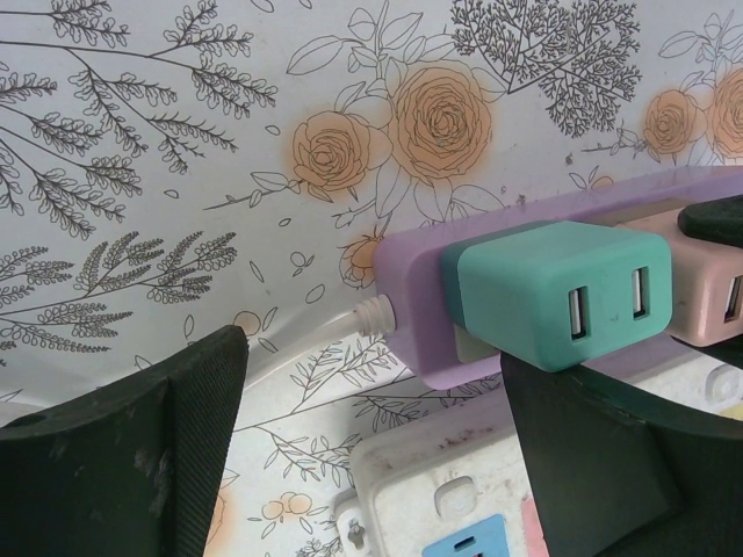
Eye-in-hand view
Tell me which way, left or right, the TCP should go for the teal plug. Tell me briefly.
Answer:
Right, judging by the image.
